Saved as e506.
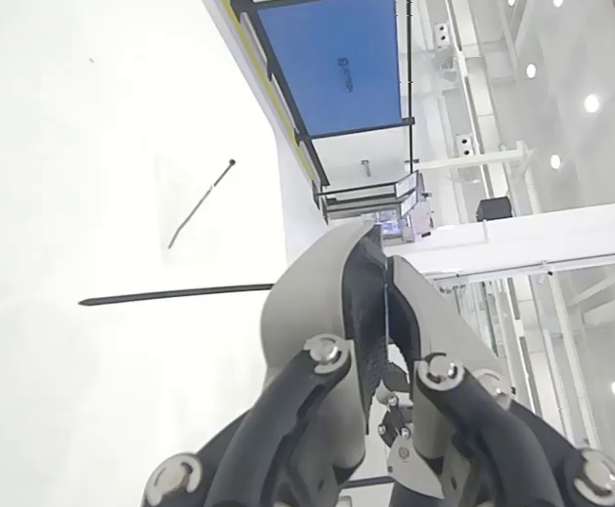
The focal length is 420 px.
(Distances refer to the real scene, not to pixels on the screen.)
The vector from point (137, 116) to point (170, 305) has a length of 14.7 cm.
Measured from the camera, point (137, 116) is 33.7 cm away.
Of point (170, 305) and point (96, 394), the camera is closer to point (96, 394).
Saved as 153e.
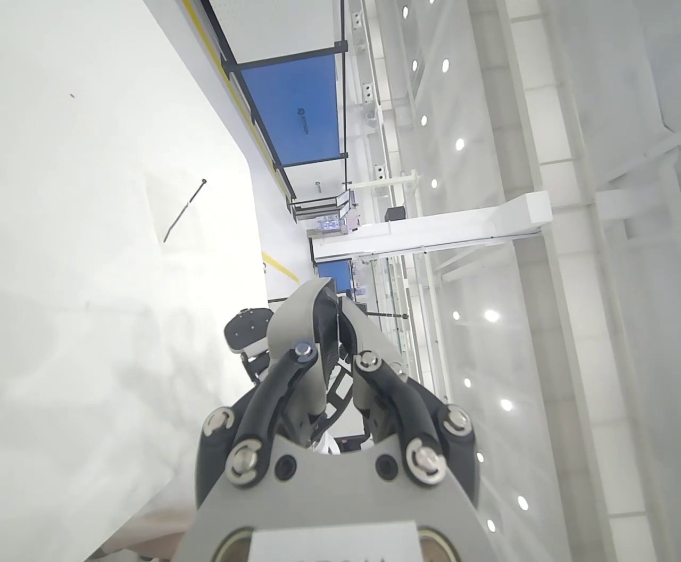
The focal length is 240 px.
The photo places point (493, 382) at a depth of 371.2 cm.
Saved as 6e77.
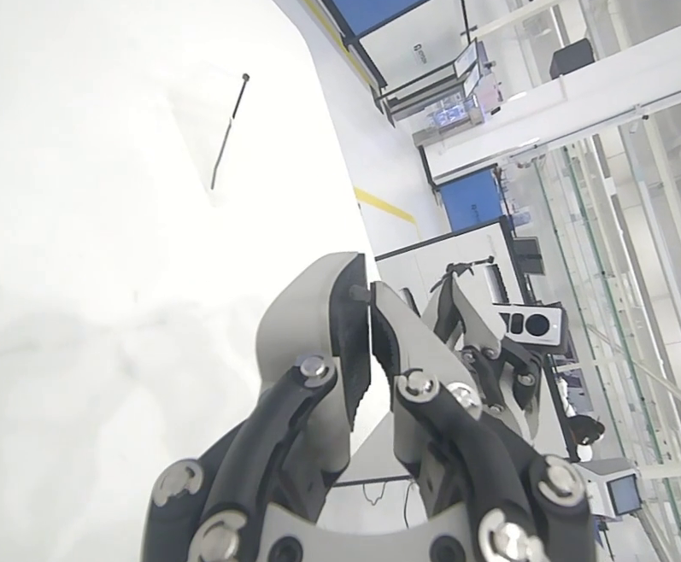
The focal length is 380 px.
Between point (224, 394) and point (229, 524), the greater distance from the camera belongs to point (224, 394).
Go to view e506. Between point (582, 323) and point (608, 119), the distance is 210.3 cm.
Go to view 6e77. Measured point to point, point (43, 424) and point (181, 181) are 17.0 cm apart.
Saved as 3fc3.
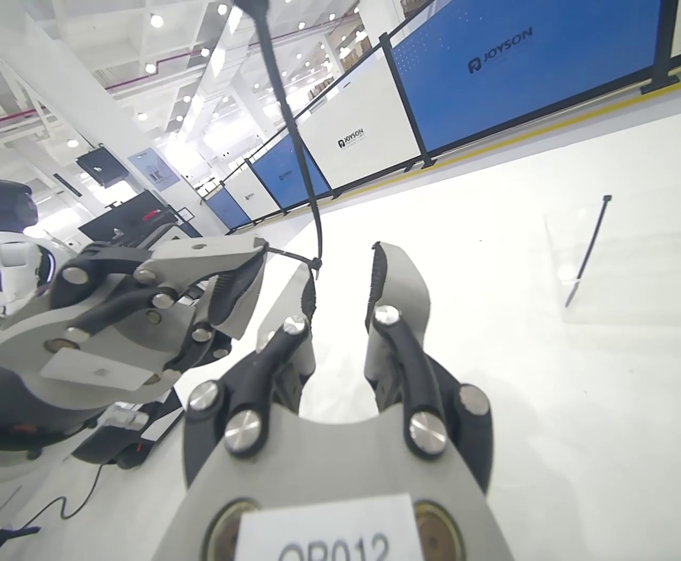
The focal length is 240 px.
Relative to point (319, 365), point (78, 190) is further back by 281.6 cm.
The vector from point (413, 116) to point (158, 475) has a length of 282.7 cm.
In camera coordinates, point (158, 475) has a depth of 136.2 cm.
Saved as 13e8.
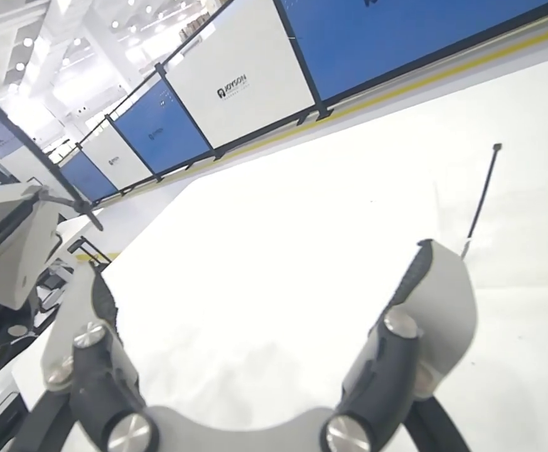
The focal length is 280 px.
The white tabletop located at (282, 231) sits 36.0 cm from the camera.
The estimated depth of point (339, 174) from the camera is 39.7 cm.
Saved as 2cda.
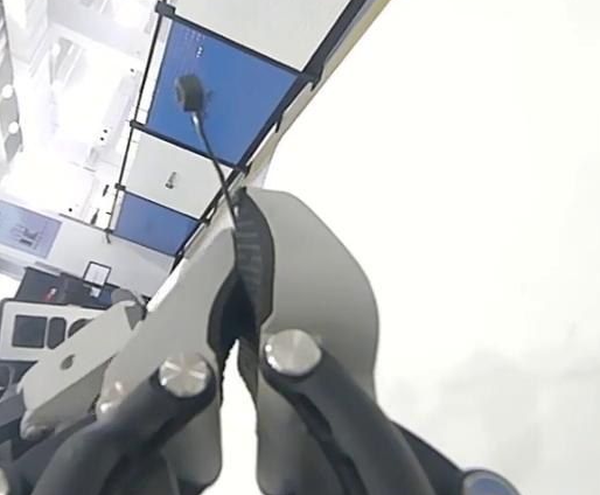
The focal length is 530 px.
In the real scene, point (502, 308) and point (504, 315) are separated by 0.4 cm, point to point.
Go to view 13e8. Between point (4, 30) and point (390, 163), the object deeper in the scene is point (4, 30).
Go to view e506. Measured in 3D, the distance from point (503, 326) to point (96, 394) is 498.1 cm.
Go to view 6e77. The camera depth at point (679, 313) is 369.4 cm.
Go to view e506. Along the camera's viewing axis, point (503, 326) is 456.1 cm out.
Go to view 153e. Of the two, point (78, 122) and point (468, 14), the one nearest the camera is point (78, 122).
